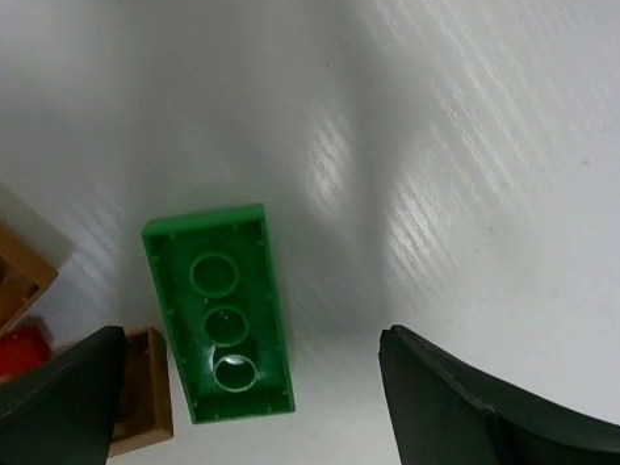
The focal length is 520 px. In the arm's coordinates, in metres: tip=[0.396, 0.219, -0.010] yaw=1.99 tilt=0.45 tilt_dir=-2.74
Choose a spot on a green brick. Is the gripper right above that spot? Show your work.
Green brick: pixel (221, 315)
Where the gripper would land: (250, 337)
Gap right in the picture: about -0.008 m
Gap up in the picture: about 0.007 m
Picture right, in the arm's axes = (cos(yaw), sin(yaw)) = (cos(1.99), sin(1.99)) = (-0.407, 0.913)
Picture up, in the arm's axes = (-sin(yaw), cos(yaw)) = (-0.913, -0.407)
Move = gap right * picture right + gap up * picture up = -0.008 * (-0.407, 0.913) + 0.007 * (-0.913, -0.407) = (-0.003, -0.010) m
Target = tip + move = (0.396, 0.219) + (-0.003, -0.010) = (0.393, 0.209) m
Distance to move = sqrt((-0.003)^2 + (-0.010)^2) = 0.010 m
Lined up (within 0.02 m)? 0.010 < 0.02, so yes
